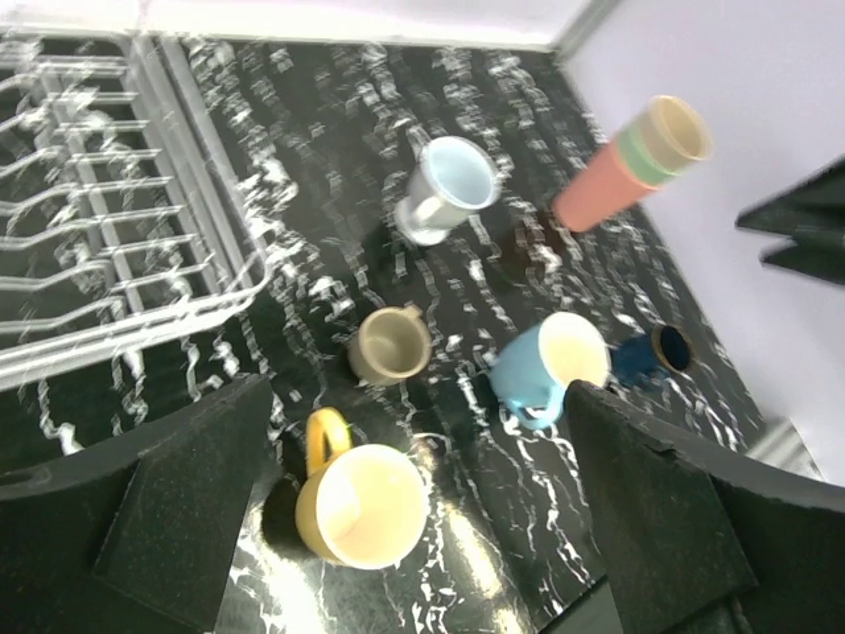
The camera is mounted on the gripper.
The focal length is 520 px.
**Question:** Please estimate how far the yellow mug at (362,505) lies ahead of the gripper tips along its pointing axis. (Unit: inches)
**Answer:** About 2.7 inches along the axis.

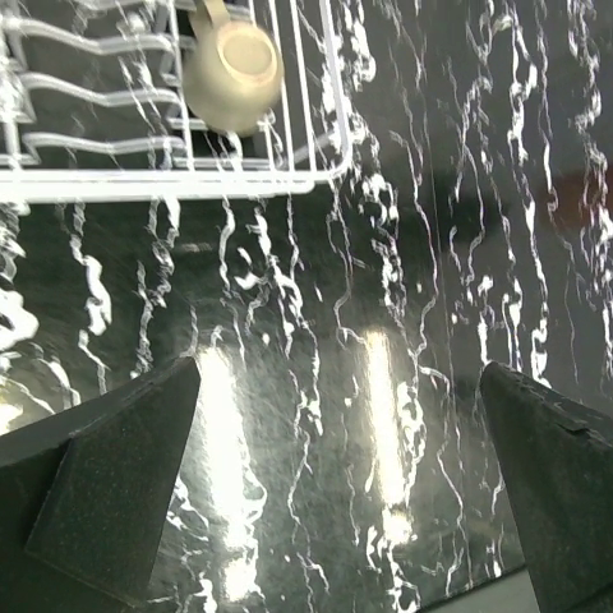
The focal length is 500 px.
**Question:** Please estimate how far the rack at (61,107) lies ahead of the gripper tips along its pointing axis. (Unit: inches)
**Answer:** About 9.7 inches along the axis.

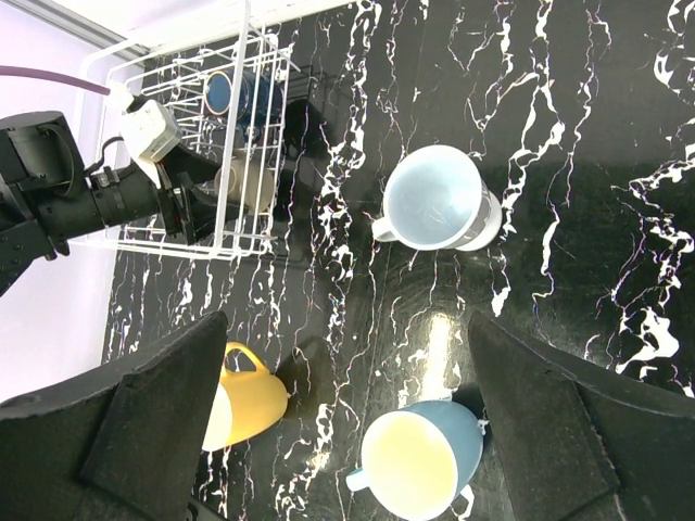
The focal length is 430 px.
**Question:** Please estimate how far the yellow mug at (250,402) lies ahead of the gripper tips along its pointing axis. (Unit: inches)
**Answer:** About 4.3 inches along the axis.

